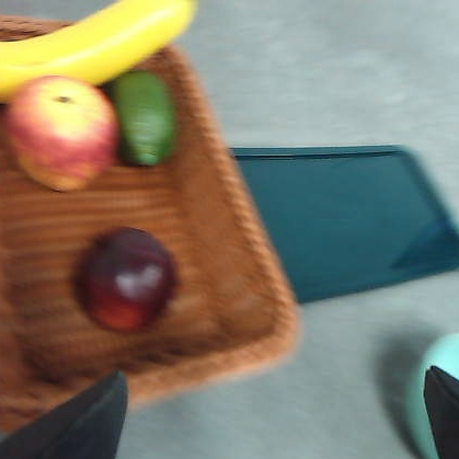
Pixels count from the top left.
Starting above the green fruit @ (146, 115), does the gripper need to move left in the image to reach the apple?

yes

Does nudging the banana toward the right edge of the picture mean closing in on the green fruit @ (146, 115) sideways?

yes

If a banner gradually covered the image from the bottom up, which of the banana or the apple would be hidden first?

the apple

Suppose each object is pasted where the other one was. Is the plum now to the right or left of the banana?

left

